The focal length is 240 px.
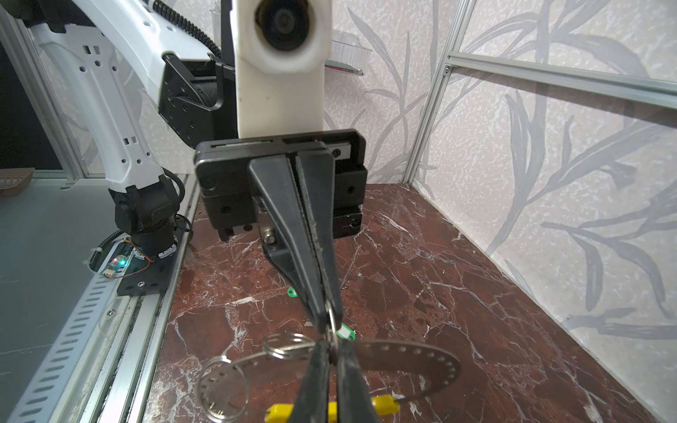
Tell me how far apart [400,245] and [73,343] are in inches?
23.75

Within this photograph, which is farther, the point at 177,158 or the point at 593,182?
the point at 177,158

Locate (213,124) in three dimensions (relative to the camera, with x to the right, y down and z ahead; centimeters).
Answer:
(-9.8, -7.0, 20.1)

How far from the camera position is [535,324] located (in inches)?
18.37

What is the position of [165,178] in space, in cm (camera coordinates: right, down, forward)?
(-27.8, -5.5, 40.3)

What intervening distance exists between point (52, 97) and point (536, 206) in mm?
1135

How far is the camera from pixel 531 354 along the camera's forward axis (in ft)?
1.366

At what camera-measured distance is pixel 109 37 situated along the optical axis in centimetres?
22.6

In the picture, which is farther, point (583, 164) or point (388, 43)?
point (388, 43)

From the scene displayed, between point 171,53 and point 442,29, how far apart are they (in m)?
0.781

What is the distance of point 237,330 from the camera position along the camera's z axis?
1.234 ft

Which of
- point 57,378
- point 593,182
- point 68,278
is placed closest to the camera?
point 57,378

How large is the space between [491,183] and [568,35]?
309 mm

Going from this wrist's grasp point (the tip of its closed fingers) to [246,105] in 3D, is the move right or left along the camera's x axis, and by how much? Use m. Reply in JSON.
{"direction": "left", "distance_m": 0.046}

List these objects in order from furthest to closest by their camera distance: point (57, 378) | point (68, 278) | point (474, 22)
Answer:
point (474, 22), point (68, 278), point (57, 378)

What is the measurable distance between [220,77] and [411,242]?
548 millimetres

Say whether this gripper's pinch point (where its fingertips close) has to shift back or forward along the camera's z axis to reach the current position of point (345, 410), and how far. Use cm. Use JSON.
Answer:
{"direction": "back", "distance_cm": 3.3}

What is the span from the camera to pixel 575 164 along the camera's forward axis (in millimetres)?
476

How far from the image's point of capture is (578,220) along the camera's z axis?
18.62 inches

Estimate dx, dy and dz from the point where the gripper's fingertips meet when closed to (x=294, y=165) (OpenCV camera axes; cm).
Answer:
(-1.9, -7.5, 3.8)

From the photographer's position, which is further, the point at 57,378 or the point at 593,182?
the point at 593,182

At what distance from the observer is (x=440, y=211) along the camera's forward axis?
769 mm

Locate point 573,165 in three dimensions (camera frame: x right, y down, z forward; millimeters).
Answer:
(491, -90, 479)

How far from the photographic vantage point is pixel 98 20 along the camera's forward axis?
22.5 cm

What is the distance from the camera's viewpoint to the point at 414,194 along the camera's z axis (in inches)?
32.61

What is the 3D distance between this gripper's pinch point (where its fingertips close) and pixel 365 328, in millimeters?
351

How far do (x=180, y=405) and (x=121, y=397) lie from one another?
2.84 inches
